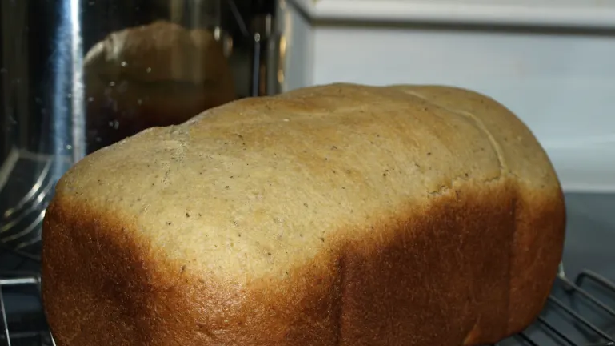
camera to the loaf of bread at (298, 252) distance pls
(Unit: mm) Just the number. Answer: 442
